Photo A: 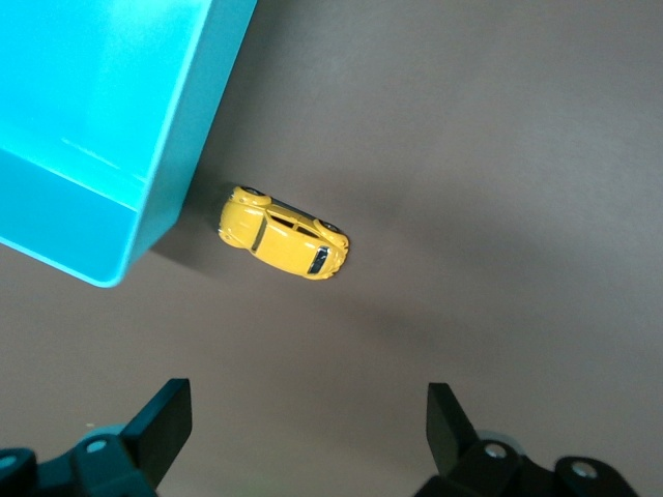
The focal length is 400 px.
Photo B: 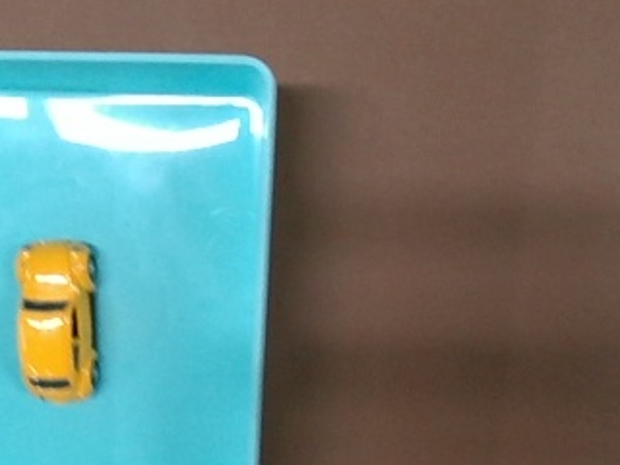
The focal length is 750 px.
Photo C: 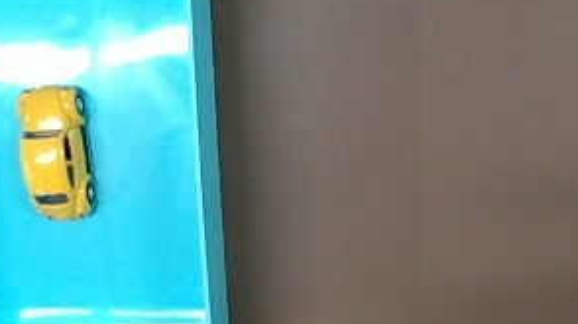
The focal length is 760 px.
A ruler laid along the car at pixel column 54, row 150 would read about one hundred two millimetres.
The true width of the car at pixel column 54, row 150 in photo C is forty-nine millimetres.
